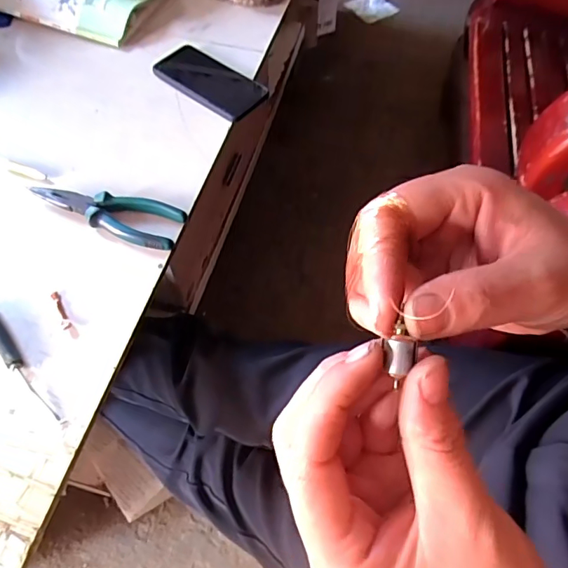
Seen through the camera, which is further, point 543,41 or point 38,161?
point 543,41

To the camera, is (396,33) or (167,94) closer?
(167,94)

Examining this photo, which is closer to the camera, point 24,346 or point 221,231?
point 24,346

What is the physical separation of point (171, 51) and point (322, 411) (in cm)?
64.7

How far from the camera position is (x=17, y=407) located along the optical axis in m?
0.442

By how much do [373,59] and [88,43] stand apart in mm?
953

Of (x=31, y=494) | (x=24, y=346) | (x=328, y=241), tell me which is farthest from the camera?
(x=328, y=241)

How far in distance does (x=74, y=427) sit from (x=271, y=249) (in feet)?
2.138

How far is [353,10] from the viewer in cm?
141.4

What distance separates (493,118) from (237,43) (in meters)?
0.572

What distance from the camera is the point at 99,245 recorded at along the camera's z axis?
0.531 metres

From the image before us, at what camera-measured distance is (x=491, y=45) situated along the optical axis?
0.997 metres

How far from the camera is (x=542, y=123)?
585 millimetres

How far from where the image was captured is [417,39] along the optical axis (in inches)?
57.20

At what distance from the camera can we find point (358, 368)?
0.163 m

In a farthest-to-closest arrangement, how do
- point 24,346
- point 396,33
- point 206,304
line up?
point 396,33 > point 206,304 > point 24,346

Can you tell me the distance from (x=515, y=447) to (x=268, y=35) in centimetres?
62.4

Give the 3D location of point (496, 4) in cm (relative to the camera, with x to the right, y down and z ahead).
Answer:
(43.0, -56.6, 98.4)

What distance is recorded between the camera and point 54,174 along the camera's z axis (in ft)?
1.872

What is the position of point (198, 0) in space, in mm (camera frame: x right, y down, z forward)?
(-129, -430, 737)

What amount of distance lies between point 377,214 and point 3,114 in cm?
61.2

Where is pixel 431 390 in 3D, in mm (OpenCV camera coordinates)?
(49, 35, 160)

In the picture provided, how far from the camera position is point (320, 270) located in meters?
1.050
